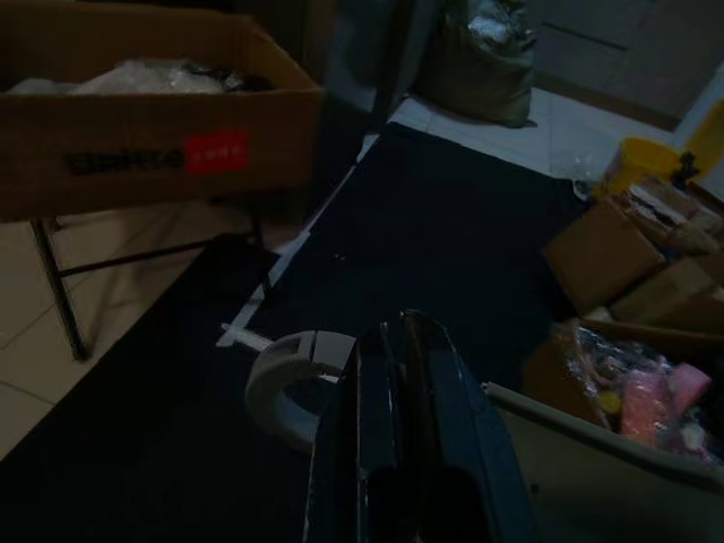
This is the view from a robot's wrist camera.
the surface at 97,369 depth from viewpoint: 89.7 centimetres.
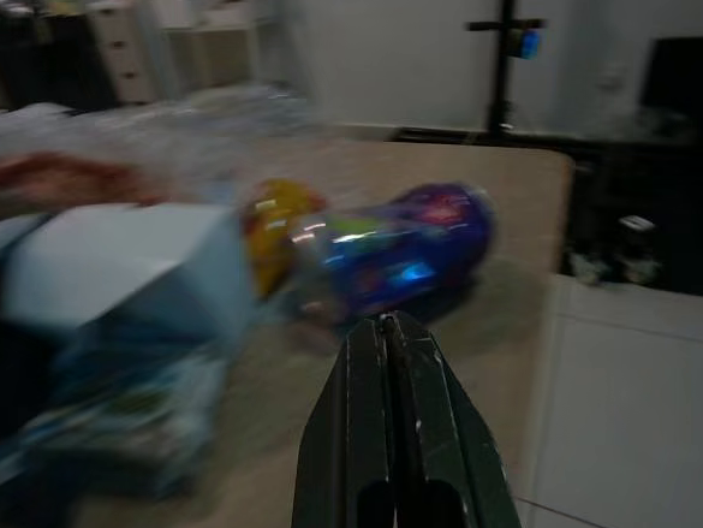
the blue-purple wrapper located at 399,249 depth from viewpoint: 23.4 centimetres.
